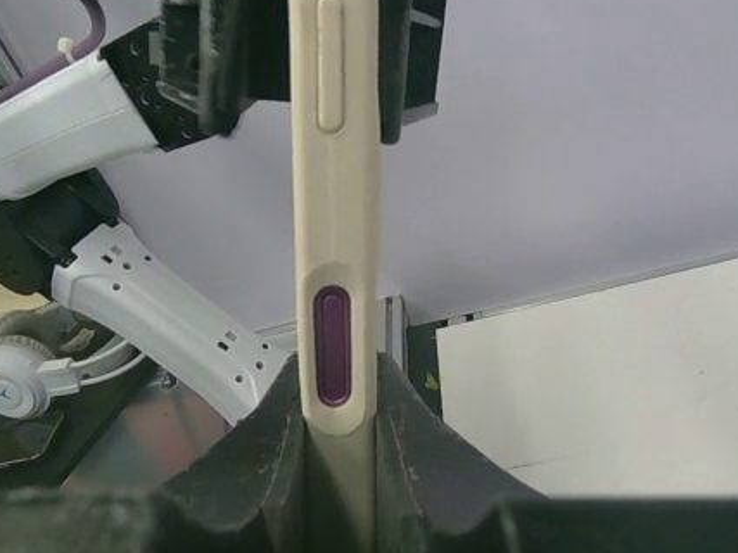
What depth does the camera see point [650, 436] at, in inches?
The camera is 21.6 in from point [650, 436].
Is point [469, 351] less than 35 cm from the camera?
no
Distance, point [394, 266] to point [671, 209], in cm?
About 31.4 cm, straight-line.
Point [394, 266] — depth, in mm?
805 mm from the camera.
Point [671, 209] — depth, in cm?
Depth: 75.2 cm.
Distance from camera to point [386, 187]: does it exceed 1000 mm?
no
